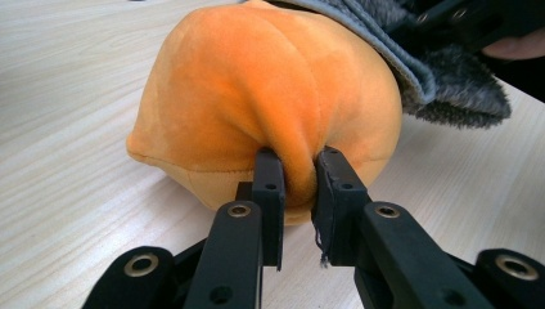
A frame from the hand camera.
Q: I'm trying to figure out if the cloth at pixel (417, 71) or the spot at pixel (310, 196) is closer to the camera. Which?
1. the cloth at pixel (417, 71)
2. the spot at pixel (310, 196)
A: 2
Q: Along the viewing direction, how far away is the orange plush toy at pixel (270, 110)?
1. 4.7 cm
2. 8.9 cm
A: 2
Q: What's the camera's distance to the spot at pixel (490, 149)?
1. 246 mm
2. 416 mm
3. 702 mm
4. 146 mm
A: 1
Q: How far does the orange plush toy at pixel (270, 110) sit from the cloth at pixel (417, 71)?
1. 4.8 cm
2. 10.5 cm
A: 2
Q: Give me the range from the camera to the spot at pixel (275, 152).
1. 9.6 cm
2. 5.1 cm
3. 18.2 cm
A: 1
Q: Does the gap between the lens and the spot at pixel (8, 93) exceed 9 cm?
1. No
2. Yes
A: 2
